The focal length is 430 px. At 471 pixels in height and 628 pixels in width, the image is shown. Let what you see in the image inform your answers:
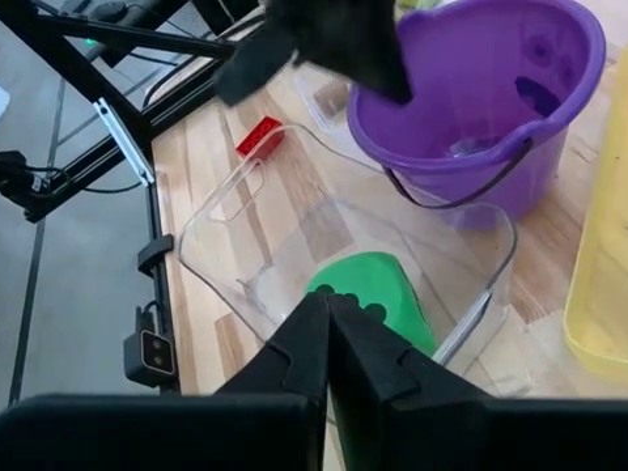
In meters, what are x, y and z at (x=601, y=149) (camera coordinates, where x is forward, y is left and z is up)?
(0.364, -0.236, 0.071)

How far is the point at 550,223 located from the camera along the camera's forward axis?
0.364 m

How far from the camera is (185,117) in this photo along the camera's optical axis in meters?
0.719

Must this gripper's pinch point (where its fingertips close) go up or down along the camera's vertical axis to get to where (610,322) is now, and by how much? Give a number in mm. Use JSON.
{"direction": "down", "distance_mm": 42}

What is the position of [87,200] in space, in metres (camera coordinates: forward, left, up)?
(2.542, 1.403, 0.214)

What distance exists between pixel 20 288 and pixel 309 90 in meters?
2.501

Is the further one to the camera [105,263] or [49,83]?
[49,83]

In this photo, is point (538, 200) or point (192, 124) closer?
point (538, 200)

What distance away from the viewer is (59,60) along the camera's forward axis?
590 millimetres

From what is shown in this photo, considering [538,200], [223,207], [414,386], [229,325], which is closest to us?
[414,386]

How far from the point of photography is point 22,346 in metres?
2.076

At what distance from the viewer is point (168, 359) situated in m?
0.443

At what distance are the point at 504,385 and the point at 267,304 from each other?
230mm

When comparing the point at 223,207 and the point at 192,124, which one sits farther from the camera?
the point at 192,124

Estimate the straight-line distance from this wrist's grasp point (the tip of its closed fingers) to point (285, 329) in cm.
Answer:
2.9

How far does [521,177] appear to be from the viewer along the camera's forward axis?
0.985 ft

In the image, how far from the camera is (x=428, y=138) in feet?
1.329

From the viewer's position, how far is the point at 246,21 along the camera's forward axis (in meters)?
0.790

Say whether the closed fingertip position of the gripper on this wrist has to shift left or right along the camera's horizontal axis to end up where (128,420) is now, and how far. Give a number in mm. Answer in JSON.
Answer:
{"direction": "left", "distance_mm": 19}

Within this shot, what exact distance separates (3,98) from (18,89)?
0.384 meters

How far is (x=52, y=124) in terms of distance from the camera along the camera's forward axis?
10.688 ft

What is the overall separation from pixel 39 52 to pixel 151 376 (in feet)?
1.572

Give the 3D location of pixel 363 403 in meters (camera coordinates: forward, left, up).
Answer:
(0.072, -0.008, -0.028)

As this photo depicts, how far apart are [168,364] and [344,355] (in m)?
0.405

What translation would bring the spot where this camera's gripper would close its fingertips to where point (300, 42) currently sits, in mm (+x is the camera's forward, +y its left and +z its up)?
(140, 12, 132)

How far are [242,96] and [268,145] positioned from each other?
1.127ft

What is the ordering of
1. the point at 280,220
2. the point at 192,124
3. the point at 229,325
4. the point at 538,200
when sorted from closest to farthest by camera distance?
the point at 538,200, the point at 229,325, the point at 280,220, the point at 192,124
